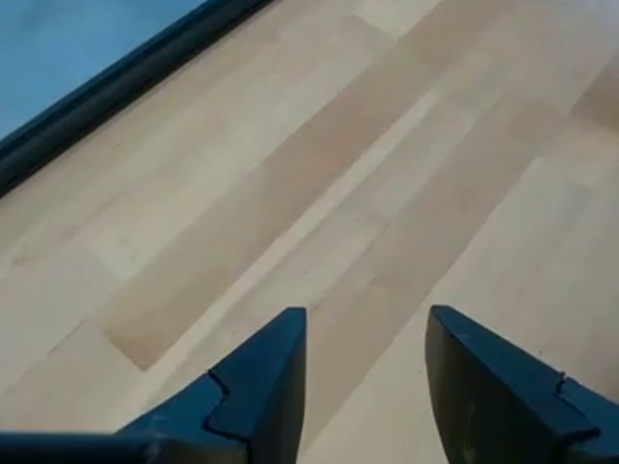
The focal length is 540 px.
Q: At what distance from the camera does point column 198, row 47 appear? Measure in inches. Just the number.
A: 16.0
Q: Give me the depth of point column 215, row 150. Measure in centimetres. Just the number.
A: 36.9
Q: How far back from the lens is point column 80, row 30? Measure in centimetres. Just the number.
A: 154.0
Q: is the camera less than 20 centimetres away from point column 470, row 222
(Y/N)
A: N
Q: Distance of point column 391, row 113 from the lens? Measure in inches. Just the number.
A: 15.7
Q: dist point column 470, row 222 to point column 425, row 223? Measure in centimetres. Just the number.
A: 3.2
